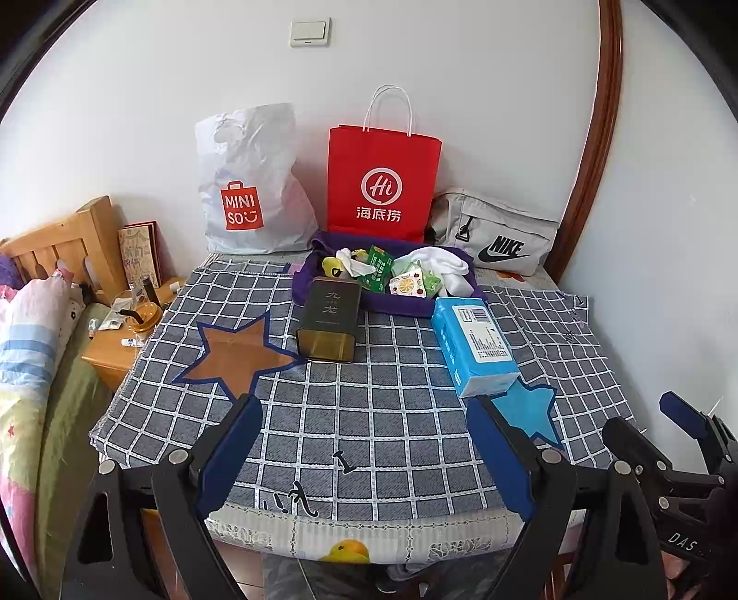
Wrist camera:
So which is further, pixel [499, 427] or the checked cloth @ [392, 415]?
checked cloth @ [392, 415]
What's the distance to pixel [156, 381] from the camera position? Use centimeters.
32.4
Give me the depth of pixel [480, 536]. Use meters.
0.237
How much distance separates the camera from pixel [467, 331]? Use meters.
0.398
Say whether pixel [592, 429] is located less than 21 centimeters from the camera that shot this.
no
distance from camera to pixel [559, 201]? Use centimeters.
66.4
